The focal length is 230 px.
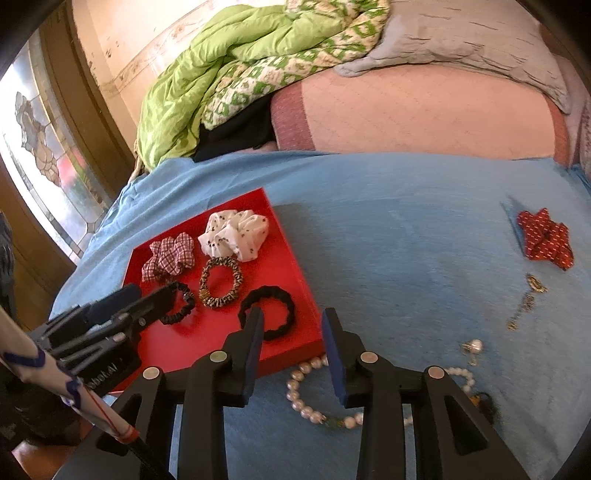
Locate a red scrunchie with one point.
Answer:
[545,238]

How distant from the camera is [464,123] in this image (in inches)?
11.67

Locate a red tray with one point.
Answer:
[288,266]

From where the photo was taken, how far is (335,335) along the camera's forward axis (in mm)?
90

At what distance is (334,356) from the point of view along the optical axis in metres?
0.083

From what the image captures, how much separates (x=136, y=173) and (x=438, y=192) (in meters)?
0.878

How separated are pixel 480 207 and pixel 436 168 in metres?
0.118

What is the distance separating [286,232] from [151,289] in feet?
0.686

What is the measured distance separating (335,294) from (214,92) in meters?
0.605

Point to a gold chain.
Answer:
(526, 301)

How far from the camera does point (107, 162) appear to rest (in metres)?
0.753

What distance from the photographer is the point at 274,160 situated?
0.451 m

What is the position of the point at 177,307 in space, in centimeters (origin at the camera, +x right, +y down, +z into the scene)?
(-13.8, 6.3, 24.6)

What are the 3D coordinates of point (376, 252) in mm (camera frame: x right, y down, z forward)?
(90, -2, 229)

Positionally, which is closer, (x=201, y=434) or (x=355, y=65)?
(x=201, y=434)

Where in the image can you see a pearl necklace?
[307,391]

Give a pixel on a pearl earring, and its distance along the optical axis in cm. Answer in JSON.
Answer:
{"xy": [473, 347], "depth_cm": 12.8}

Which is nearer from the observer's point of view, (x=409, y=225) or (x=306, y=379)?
(x=306, y=379)

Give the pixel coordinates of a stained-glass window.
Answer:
(41, 166)

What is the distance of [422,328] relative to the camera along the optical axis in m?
0.161

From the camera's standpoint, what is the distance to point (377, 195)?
29.2 centimetres

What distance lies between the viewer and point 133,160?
87.9cm

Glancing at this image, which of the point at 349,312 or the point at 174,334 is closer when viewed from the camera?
the point at 349,312
